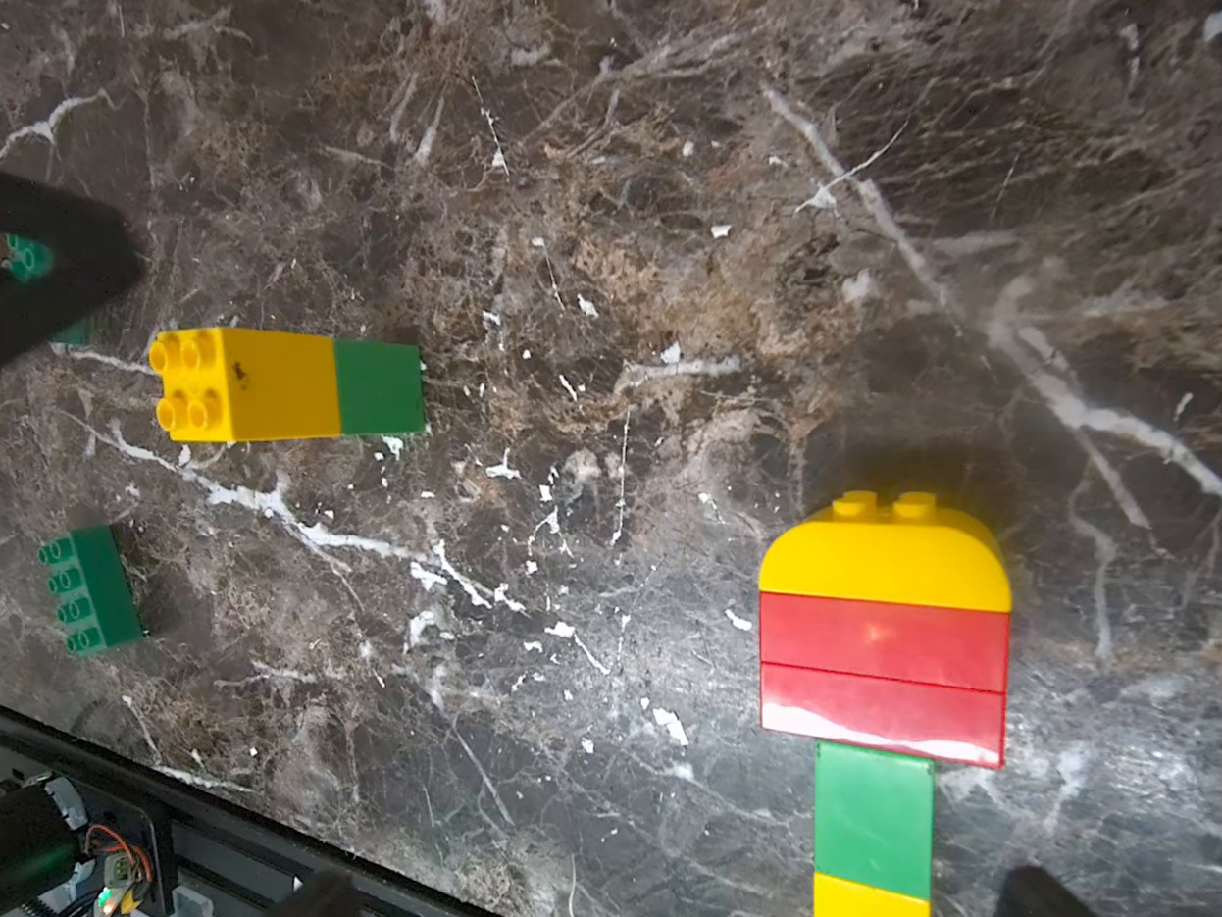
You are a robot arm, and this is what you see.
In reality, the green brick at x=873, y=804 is 32 mm wide.
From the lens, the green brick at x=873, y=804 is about 181 mm away.
